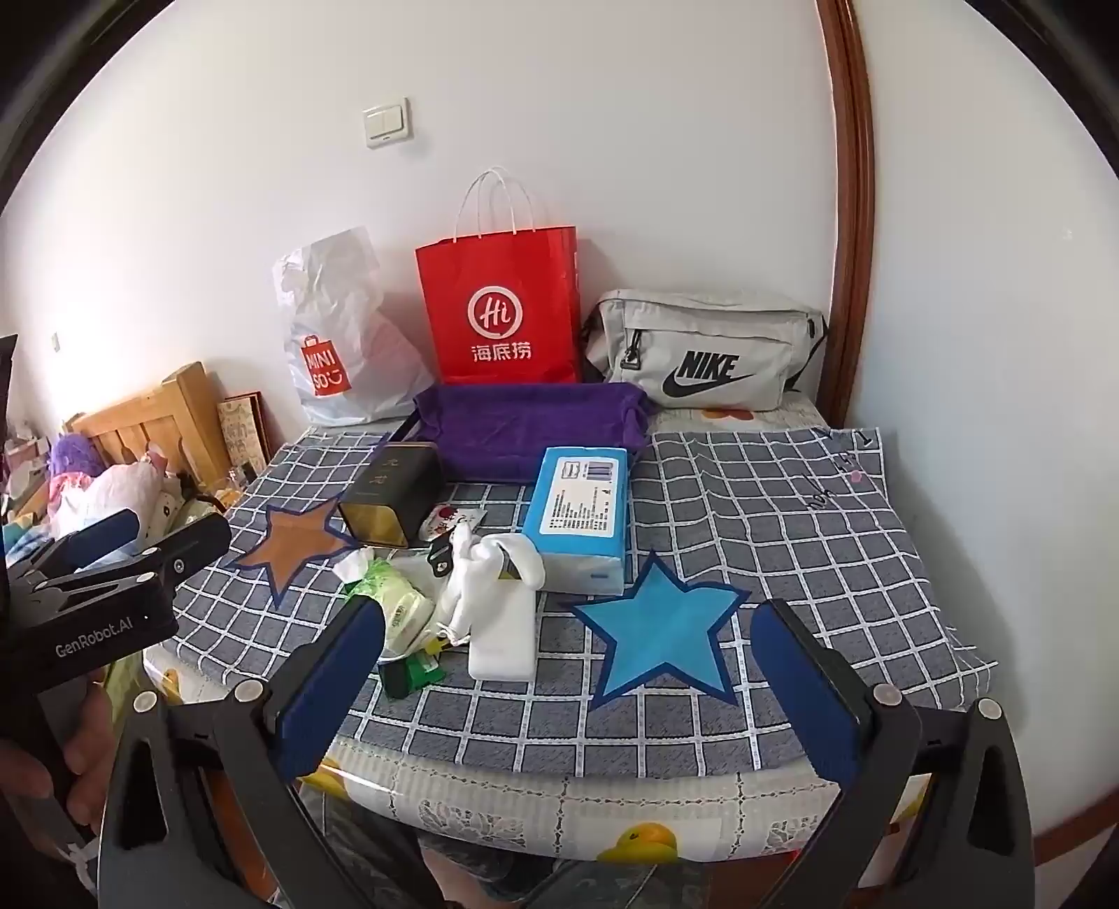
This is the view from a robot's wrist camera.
Which is smaller in real life, the white drawstring pouch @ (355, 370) or the blue tissue pack?
the blue tissue pack

quick one: does the blue tissue pack move right or left to get to the white drawstring pouch?
left

To bring the white drawstring pouch to the blue star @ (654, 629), is the motion to the right or to the left in the image?
right

Relative to the photo, should the white drawstring pouch be pushed down or up so it arrives at the blue tissue pack?
down

quick depth q: does the blue star need to go farther from the cam or closer to the cam to get to the white drawstring pouch?
farther

Imagine sliding the white drawstring pouch @ (355, 370) to where the purple cloth tray @ (491, 433) is: how far left/right, up/down and forward/back does it go, by the camera's axes?
21.5 centimeters to the right, 10.0 centimeters down, 2.4 centimeters forward

is the purple cloth tray @ (491, 433) closer to the camera than the blue tissue pack or farther? one word please
farther

